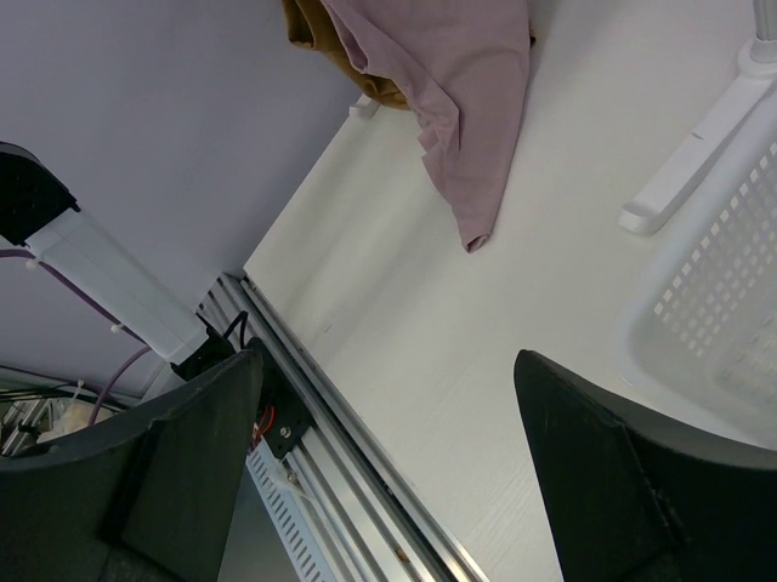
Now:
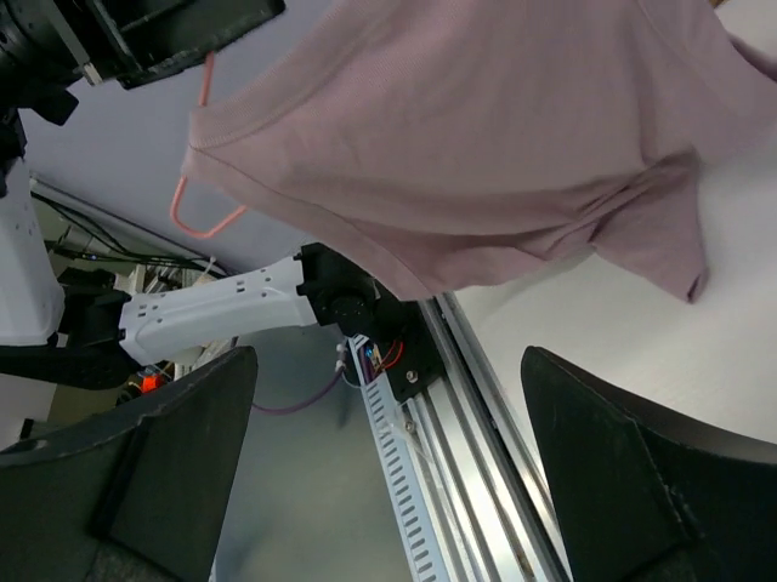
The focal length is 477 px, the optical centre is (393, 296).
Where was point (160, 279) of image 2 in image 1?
[22, 429]
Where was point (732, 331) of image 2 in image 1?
[499, 323]
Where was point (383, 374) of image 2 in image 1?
[261, 440]
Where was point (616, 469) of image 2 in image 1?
on the gripper
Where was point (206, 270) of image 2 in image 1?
[75, 396]
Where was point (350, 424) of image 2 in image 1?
[240, 499]
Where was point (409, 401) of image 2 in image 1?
[288, 456]
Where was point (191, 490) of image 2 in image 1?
on the gripper
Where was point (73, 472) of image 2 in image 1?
on the gripper
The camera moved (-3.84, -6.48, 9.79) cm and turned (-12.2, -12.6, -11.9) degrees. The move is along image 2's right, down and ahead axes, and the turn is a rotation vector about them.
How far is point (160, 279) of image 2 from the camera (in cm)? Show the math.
Match in image 1: (22, 429)
Lens distortion: small
Corrected for the turn = (22, 429) rotated by (12.2, 12.6, 11.9) degrees = (166, 257)
Parallax in y = 257 - 279 = -22 px
Pixels from centre = 257 - 296 = -39 px
Depth = (focal length · move down - pixels from centre · move ahead) / parallax = (477 · (-6.48) - (-39) · 9.79) / (-22) = (-3090.96 - (-381.81)) / (-22) = -2709.15 / (-22) = 123.1 cm
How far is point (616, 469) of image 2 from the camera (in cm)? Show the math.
Match in image 1: it moves with the camera, so can't triangulate
Depth ≈ 8.8 cm
